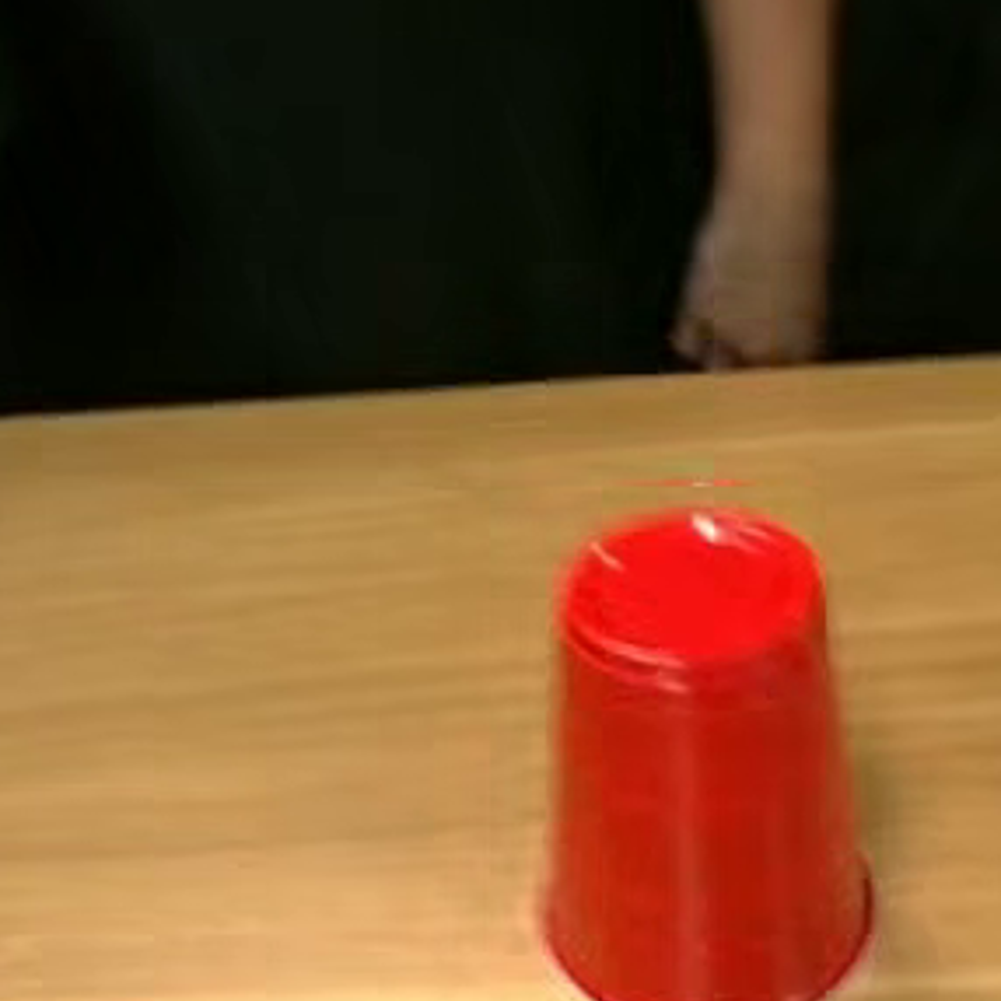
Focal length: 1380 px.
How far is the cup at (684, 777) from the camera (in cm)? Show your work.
True size ≈ 7.1 cm
Edge pixels: (558, 777), (848, 777)
Apparent size = 848 − 558 = 290 px
Distance from the camera = focal length × true size / apparent size = 1380 × 7.1 / 290 = 33.8 cm
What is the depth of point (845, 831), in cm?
34.9
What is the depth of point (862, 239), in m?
0.671
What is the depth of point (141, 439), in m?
0.624
